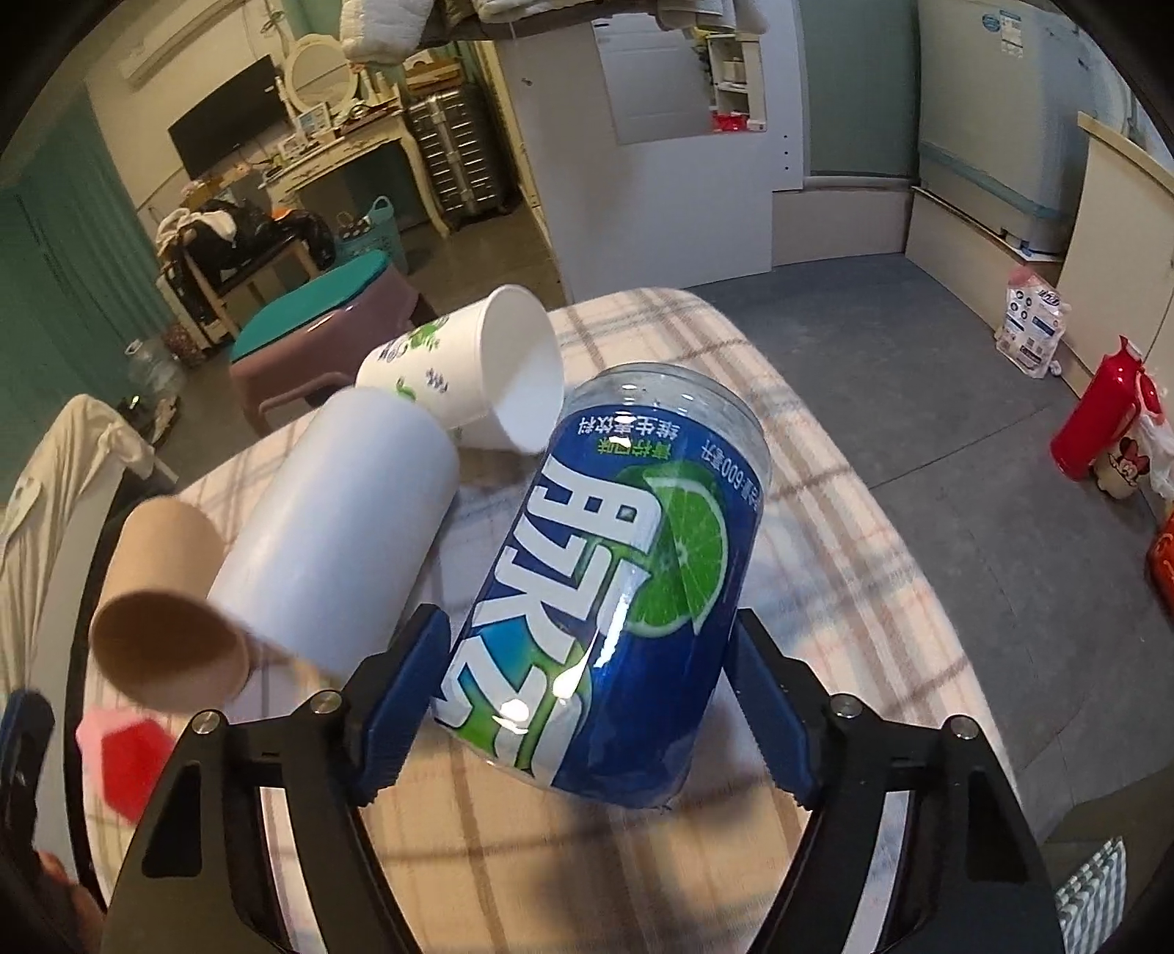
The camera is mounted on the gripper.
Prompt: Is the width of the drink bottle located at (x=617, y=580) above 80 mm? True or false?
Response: false

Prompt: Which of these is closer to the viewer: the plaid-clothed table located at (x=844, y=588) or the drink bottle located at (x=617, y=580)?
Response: the drink bottle

